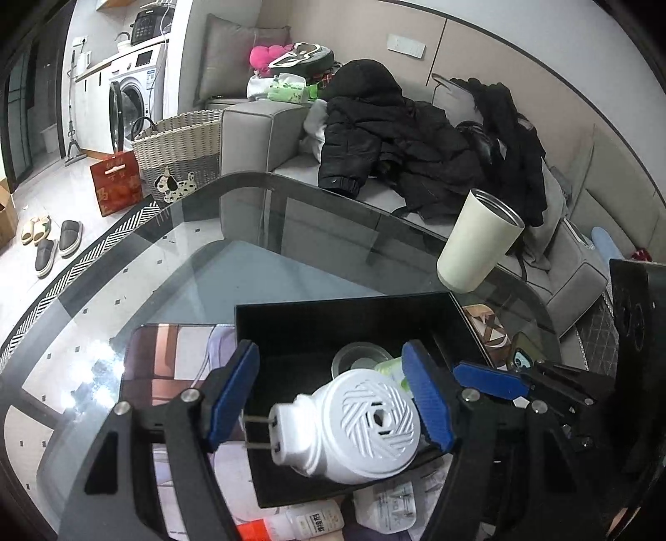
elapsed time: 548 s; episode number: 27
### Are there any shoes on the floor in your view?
Yes, there are shoes on the floor at the left.

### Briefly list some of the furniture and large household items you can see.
Sofa, glass table, washing machine, wicker basket

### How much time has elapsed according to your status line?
The elapsed time is 548 s.

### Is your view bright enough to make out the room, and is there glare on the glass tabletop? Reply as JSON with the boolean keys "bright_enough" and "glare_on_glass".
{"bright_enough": true, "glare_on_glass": true}

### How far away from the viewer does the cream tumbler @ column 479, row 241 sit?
approximately 26.2 cm

